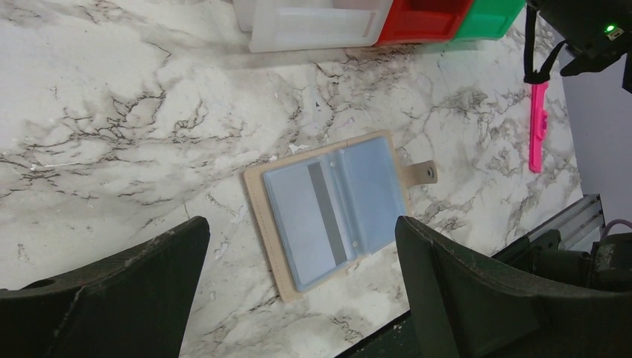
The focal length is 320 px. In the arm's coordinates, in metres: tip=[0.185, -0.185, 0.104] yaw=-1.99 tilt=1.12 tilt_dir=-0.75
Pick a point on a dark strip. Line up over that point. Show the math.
Dark strip: pixel (326, 206)
Going straight down, the gripper lands at: (233, 226)
Offset right in the picture ≈ 0.073 m
Offset up in the picture ≈ 0.015 m
Picture right, in the arm's axes = (cos(yaw), sin(yaw)) = (cos(-1.99), sin(-1.99)) = (-0.407, -0.913)
Picture up, in the arm's axes = (-sin(yaw), cos(yaw)) = (0.913, -0.407)
Move = offset right × picture right + offset up × picture up = 0.073 × (-0.407, -0.913) + 0.015 × (0.913, -0.407) = (-0.016, -0.073) m
New position = tip + move = (0.185, -0.185) + (-0.016, -0.073) = (0.169, -0.258) m
Length of the move = √((-0.016)² + (-0.073)²) = 0.075 m
Lined up to begin with (within 0.02 m)? 0.075 ≥ 0.02, so no
